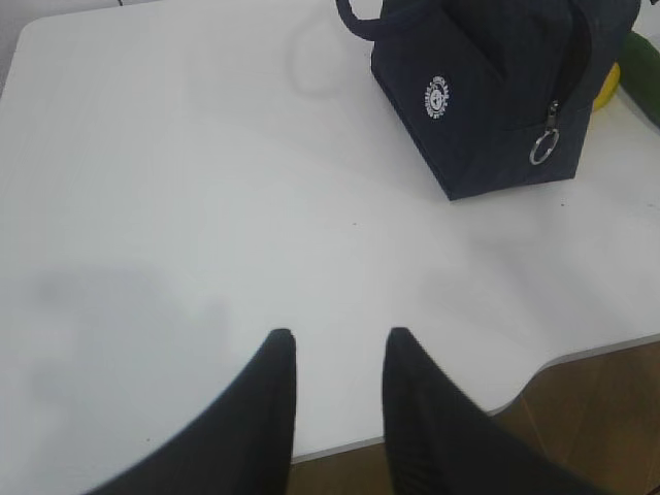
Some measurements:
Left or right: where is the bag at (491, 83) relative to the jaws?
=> right
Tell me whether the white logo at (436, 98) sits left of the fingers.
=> nope
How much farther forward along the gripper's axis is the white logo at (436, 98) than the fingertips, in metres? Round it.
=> 0.37 metres
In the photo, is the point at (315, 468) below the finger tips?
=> yep
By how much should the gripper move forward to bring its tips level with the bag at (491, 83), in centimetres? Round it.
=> 30 centimetres
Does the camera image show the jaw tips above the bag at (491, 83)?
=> nope
